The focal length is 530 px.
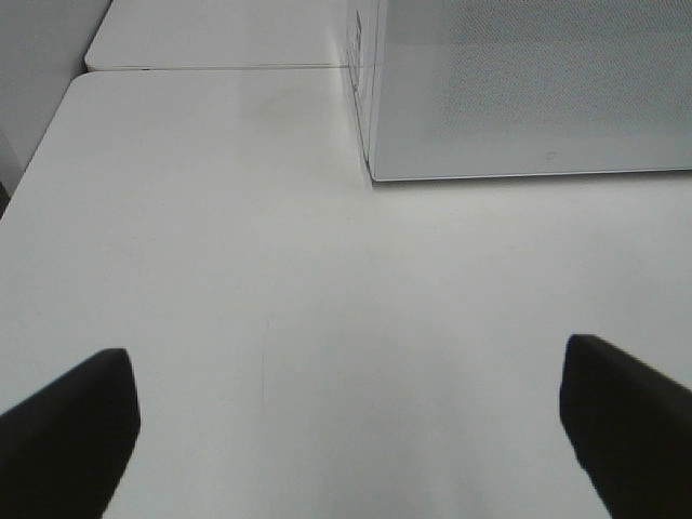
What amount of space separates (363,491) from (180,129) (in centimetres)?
43.2

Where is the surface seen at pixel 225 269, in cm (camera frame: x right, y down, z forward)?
(-10.4, 3.0, 46.8)

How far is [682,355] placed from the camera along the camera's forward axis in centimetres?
42.0

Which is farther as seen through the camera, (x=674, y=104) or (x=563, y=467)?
(x=674, y=104)

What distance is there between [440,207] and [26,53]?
458 millimetres

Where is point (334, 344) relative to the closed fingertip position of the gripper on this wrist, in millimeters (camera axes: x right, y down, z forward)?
(-7, 54, 299)

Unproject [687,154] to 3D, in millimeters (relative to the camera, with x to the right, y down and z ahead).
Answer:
(346, -82, 543)

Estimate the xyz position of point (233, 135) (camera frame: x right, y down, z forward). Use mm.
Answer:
(-124, -112, 599)

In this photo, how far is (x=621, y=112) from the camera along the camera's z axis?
1.624ft

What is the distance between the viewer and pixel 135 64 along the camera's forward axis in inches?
27.35

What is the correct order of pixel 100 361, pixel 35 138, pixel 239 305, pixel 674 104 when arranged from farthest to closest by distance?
pixel 35 138
pixel 674 104
pixel 239 305
pixel 100 361

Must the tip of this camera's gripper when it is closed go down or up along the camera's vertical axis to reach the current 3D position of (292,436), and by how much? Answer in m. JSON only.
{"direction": "down", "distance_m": 0.107}

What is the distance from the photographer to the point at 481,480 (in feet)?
1.157

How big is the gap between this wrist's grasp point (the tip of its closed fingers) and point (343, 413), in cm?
27.7

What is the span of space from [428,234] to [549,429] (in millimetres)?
197

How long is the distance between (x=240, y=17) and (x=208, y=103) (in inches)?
8.65

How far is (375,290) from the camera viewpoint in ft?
1.497

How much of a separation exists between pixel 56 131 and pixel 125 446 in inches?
22.69

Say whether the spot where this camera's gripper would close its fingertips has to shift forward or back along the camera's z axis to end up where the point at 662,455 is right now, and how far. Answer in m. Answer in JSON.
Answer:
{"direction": "back", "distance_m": 0.034}

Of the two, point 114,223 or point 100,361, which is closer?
point 100,361

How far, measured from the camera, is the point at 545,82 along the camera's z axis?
0.464 meters

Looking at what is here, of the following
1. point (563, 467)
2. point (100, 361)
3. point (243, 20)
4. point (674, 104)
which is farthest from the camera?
point (243, 20)

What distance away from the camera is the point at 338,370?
404 millimetres

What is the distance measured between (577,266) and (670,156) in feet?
0.570

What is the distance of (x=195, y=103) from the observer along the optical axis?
2.096ft

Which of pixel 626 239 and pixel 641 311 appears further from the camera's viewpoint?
pixel 626 239

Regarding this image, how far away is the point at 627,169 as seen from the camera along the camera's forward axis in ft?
1.810
